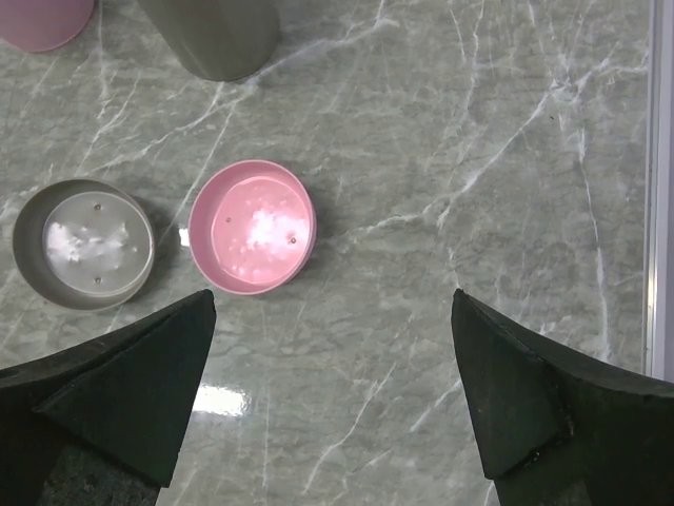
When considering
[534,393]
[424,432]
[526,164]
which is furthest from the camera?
[526,164]

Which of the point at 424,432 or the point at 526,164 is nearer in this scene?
the point at 424,432

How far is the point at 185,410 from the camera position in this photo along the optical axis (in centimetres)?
12.4

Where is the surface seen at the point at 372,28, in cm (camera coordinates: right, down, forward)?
(2.6, -21.1, 39.2)

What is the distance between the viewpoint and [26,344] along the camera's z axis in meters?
0.364

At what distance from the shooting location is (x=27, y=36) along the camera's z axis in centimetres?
37.5

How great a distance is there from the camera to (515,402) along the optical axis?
0.303 feet

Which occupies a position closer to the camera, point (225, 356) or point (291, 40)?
point (225, 356)

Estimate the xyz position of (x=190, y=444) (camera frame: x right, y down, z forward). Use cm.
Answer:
(-13.2, 16.5, 35.1)

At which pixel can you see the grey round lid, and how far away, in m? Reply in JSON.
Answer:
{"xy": [84, 242], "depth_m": 0.361}

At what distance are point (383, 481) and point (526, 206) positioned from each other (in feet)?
0.877

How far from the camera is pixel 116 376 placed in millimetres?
87

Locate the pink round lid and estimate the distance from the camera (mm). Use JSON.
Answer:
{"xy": [253, 227], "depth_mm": 363}

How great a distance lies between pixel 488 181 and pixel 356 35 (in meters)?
0.187

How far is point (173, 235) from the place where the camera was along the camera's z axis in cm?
37.3

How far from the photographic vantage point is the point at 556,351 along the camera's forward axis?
9.1 centimetres

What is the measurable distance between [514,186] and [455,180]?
0.053 metres

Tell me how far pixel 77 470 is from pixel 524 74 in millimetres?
429

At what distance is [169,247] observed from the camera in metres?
0.372
